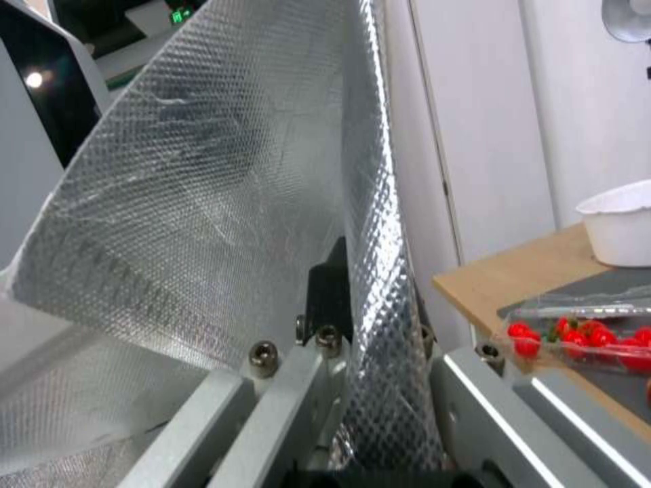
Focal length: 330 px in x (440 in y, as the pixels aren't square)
camera-to-spot at pixel column 508, row 140 distance: 1.26 m.
range to the spot at pixel column 516, row 188: 1.28 m.
the spot at pixel column 425, row 199 distance from lens: 1.36 m.
